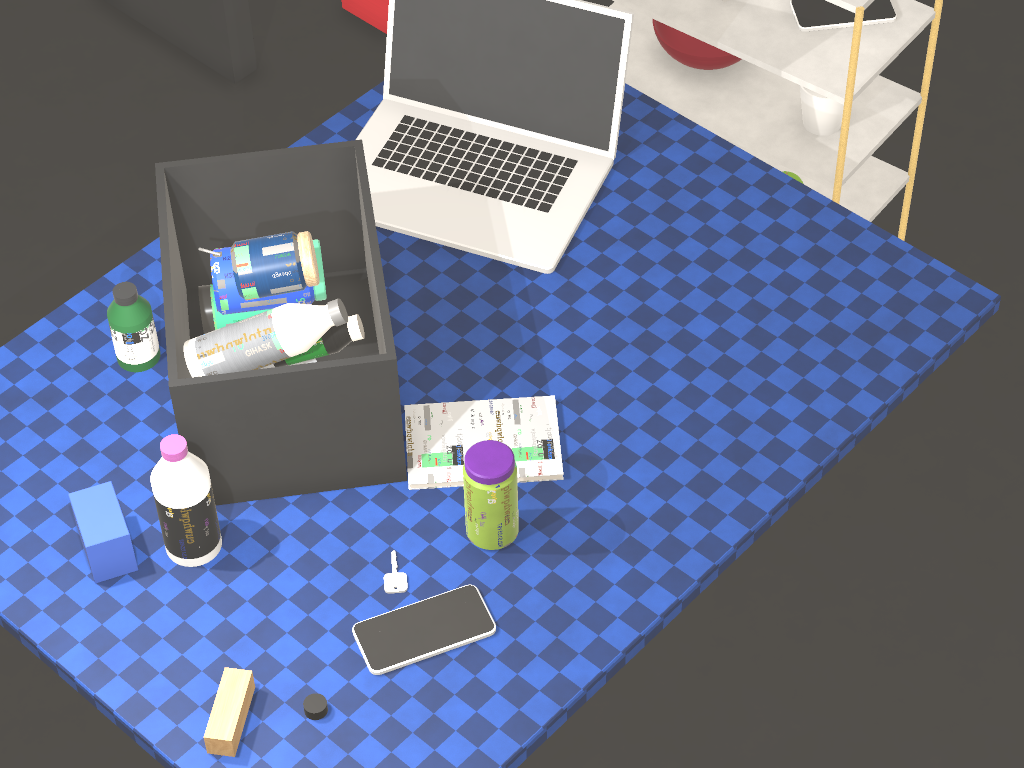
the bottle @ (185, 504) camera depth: 2.49 metres
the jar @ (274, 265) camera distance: 2.63 metres
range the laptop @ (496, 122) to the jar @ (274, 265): 0.55 metres
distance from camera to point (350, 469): 2.63 metres
